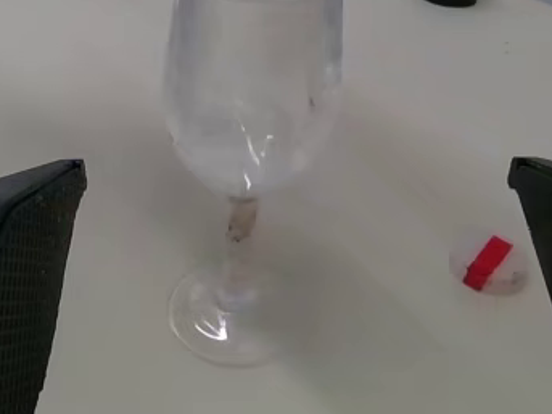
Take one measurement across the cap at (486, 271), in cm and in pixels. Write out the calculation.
True span: about 3.2 cm
Opposite edges: (482, 292), (495, 235)
Apparent span = sqrt((495 - 482)^2 + (292 - 235)^2) = 58 px
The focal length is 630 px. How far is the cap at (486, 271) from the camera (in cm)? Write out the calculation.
Distance = focal length * true span / apparent span = 630 * 3.2 / 58 = 34.8 cm
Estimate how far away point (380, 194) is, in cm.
38.1
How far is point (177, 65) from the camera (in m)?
0.229
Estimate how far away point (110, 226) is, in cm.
34.5
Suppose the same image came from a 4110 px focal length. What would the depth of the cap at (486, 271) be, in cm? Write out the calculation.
Distance = focal length * true span / apparent span = 4110 * 3.2 / 58 = 226.8 cm
